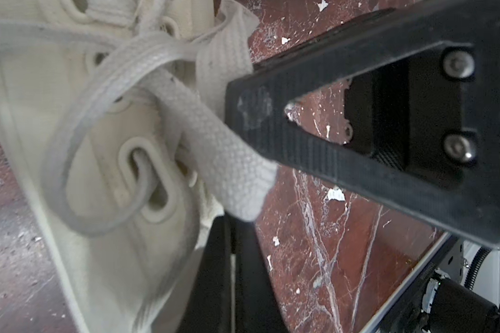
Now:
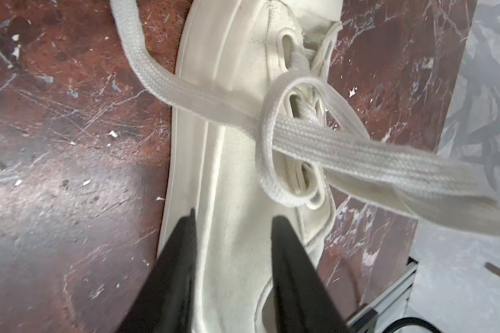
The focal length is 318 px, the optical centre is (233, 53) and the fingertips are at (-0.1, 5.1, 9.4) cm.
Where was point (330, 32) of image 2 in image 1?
out of view
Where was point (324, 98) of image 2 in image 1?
[165, 44]
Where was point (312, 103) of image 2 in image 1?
[133, 57]
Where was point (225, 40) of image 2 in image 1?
out of view
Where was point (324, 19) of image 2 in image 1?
out of view
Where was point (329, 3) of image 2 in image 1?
out of view
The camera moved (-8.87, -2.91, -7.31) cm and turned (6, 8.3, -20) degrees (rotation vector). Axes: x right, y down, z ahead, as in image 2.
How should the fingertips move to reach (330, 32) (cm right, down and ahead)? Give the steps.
In image 1: out of view, so can't triangulate
Depth ≈ 19.3 cm
Right of the camera = (x − centre x) × depth ÷ focal length = (330 − 233) × 19.3 ÷ 318 = 5.9 cm
Down from the camera = (y − centre y) × depth ÷ focal length = (32 − 53) × 19.3 ÷ 318 = -1.3 cm
From the fingertips = (right, down, depth) − fingertips = (5.9, -1.3, 19.3) − (-0.1, 5.1, 9.4) = (6.0, -6.4, 9.9) cm
Would closing now pinch that exact spot? no
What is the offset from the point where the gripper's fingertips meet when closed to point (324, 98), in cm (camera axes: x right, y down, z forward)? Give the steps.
In image 1: (165, 44)
Lens distortion: small
Corrected for the turn = (165, 44) rotated by (-6, -8.3, 20) degrees = (118, 45)
Shift in x = 118 − 324 = -206 px
Pixels from centre = 118 − 233 = -115 px
Depth = (focal length × move right − pixels from centre × move ahead) ÷ shift = (318 × (-8.87) − (-115) × (-7.31)) ÷ (-206) = (-2820.66 − 840.65) ÷ (-206) = -3661.31 ÷ (-206) = 17.8 cm
Right of the camera = (x − centre x) × depth ÷ focal length = (324 − 233) × 17.8 ÷ 318 = 5.1 cm
Down from the camera = (y − centre y) × depth ÷ focal length = (98 − 53) × 17.8 ÷ 318 = 2.5 cm
From the fingertips = (right, down, depth) − fingertips = (5.1, 2.5, 17.8) − (-0.1, 5.1, 9.4) = (5.2, -2.6, 8.4) cm
Would closing now pinch that exact spot? no
